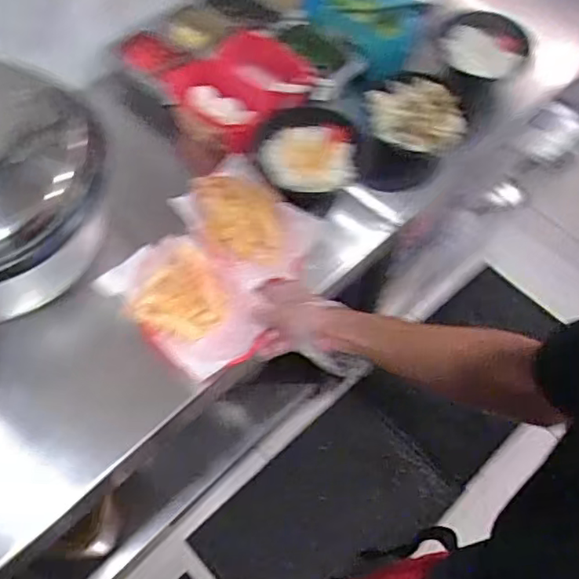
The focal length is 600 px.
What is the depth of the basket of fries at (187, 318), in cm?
83.1
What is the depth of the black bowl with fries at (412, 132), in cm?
98.8
